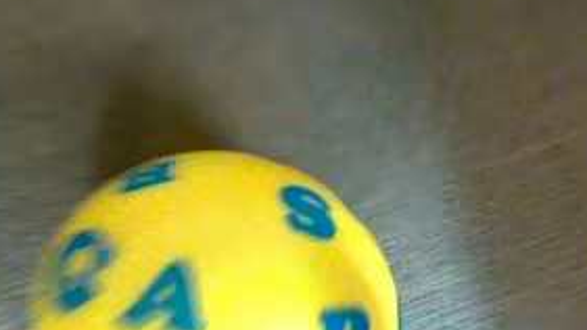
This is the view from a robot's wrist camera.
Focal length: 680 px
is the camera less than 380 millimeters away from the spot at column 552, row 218 Yes
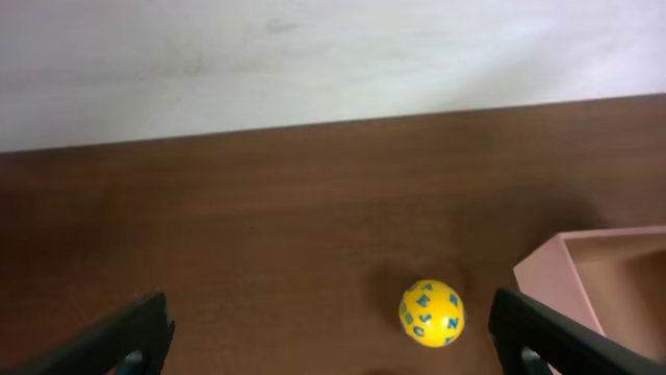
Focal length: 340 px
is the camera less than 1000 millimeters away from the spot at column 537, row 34 Yes
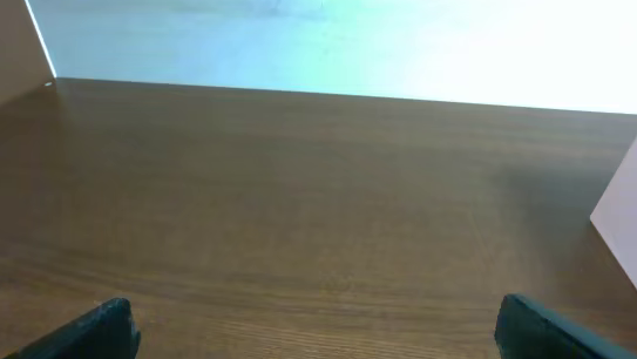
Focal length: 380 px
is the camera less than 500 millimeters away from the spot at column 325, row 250 Yes
